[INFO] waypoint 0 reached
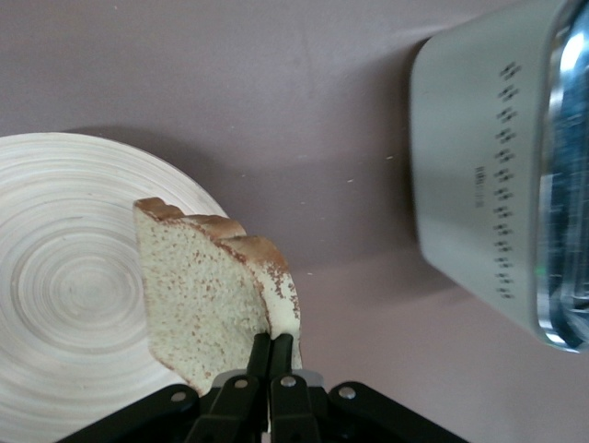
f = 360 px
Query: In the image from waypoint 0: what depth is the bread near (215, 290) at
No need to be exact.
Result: Roughly 0.17 metres.
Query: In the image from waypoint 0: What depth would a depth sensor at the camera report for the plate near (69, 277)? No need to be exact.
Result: Roughly 0.33 metres.
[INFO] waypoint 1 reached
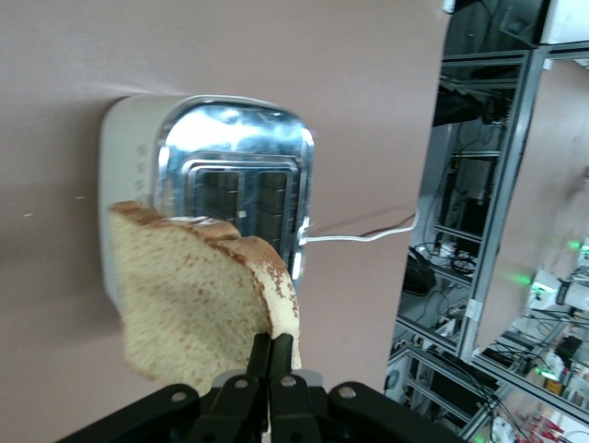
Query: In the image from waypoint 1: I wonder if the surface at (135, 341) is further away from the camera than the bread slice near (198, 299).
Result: Yes.
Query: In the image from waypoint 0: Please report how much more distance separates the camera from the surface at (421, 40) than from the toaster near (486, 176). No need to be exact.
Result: Roughly 0.09 metres.
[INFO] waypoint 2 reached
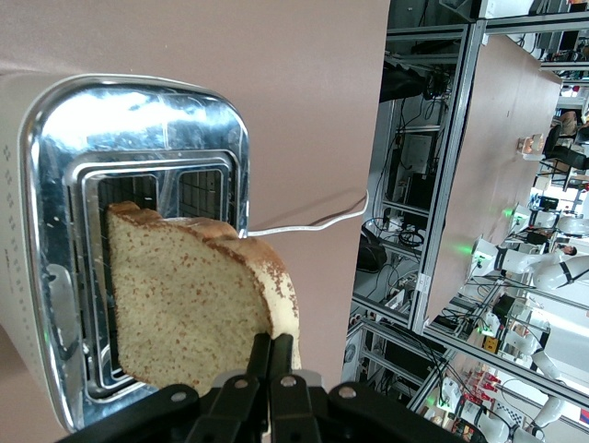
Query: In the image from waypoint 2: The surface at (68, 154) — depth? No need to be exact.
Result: Roughly 0.18 metres.
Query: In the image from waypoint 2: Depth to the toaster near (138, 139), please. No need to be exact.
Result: Roughly 0.21 metres.
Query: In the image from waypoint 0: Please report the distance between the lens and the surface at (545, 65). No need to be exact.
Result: Roughly 0.20 metres.
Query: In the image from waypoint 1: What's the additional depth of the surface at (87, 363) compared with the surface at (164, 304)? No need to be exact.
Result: Roughly 0.24 metres.
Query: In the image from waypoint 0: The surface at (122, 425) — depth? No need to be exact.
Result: Roughly 0.10 metres.
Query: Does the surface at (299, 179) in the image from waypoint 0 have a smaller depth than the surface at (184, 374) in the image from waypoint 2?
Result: No.
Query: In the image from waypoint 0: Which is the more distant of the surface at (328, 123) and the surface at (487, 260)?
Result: The surface at (328, 123).
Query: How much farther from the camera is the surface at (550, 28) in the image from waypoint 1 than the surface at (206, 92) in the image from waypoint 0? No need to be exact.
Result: 0.80 metres.
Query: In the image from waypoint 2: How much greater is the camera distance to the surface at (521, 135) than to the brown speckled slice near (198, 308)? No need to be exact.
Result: Roughly 1.87 metres.
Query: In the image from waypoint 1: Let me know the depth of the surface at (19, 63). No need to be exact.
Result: Roughly 0.32 metres.
